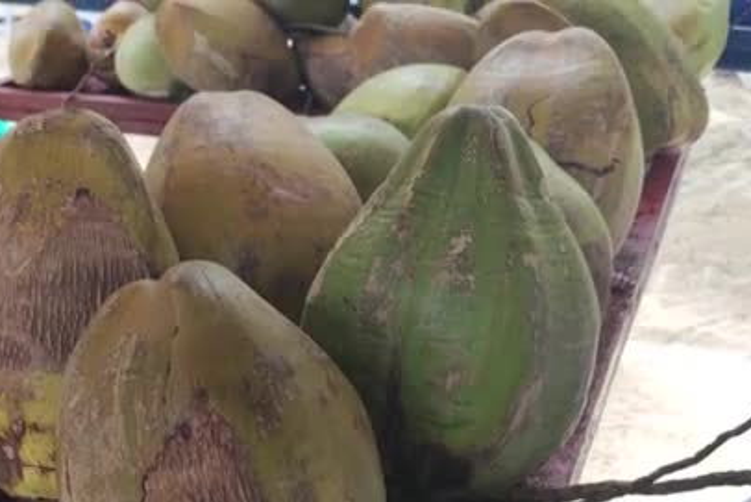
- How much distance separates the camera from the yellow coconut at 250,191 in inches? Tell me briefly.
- Estimated at 41.4 in.
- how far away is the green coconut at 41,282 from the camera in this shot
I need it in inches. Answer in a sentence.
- That's 37.5 in.
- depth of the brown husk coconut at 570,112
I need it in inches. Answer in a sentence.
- The camera is 46.4 in from the brown husk coconut at 570,112.
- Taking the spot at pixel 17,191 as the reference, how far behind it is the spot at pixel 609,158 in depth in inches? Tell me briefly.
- Around 9.0 in, I think.
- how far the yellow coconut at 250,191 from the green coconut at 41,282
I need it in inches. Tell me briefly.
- About 7.0 in.
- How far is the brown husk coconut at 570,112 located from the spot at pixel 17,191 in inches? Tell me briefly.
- Close to 18.0 in.
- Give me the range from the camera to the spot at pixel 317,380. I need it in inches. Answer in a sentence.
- The camera is 35.4 in from the spot at pixel 317,380.
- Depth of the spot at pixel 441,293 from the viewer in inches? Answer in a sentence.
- The spot at pixel 441,293 sits about 36.9 in away.
